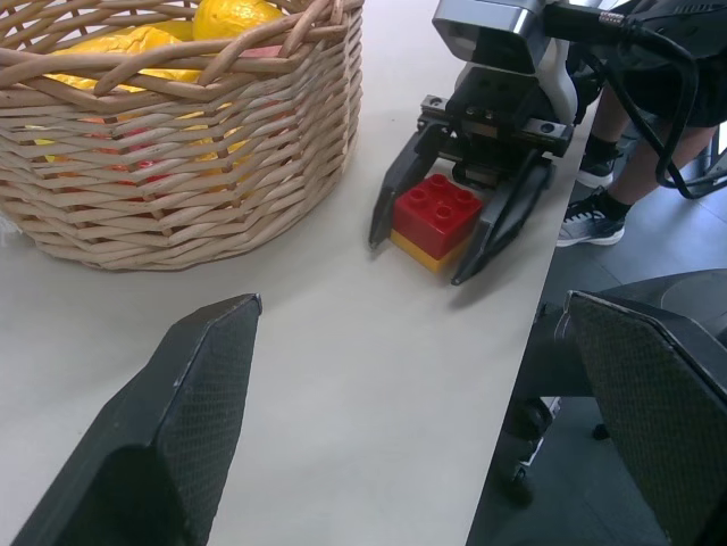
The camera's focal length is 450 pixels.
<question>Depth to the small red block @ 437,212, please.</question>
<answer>about 21.5 cm</answer>
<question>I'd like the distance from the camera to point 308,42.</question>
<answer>about 17.2 cm</answer>
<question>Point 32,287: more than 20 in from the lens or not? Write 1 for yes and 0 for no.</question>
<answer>0</answer>
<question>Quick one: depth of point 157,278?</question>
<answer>about 21.3 cm</answer>
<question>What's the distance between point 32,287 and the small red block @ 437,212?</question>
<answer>about 19.3 cm</answer>
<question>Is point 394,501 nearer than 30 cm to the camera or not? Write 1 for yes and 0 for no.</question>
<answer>1</answer>
